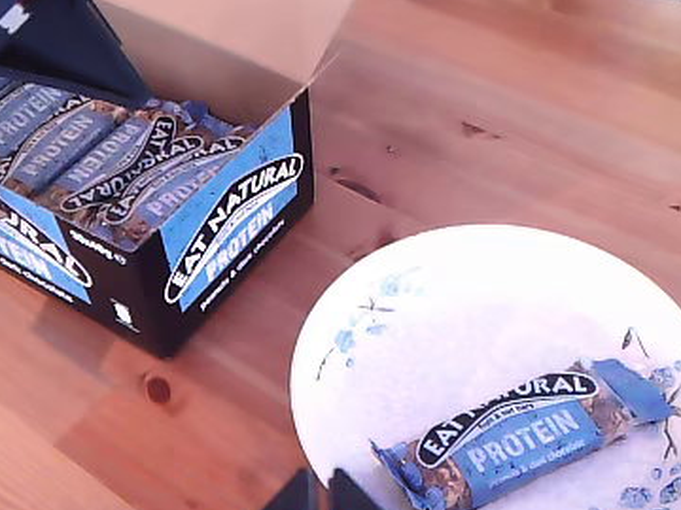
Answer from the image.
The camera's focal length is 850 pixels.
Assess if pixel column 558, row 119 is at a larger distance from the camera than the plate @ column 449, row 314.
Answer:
Yep
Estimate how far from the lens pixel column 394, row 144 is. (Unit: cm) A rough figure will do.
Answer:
Depth: 56 cm.
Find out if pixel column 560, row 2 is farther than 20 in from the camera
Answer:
Yep
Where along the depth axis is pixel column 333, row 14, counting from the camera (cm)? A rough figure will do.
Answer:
Pixel column 333, row 14 sits about 47 cm away.
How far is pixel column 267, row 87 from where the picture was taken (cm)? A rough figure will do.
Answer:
I'd say 48 cm.
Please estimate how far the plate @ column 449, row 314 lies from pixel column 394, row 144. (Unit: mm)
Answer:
About 152 mm.
